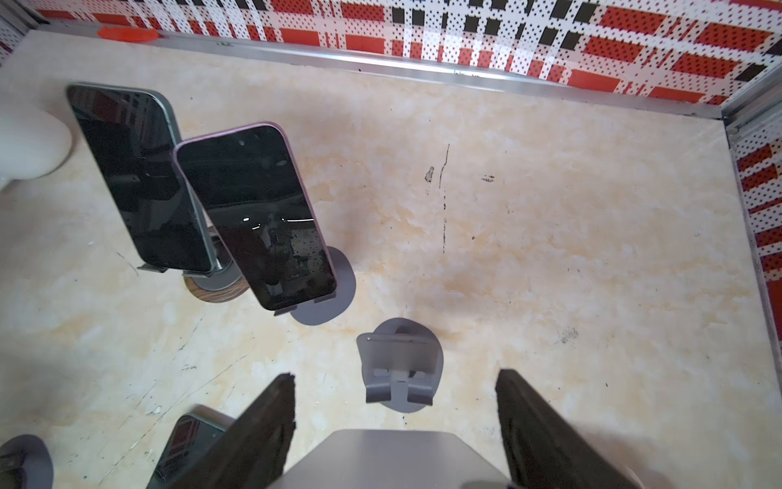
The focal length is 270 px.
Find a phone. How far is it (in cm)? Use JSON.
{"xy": [237, 165], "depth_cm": 18.7}
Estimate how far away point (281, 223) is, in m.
0.21
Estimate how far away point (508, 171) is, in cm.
36.2
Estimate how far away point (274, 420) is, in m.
0.08
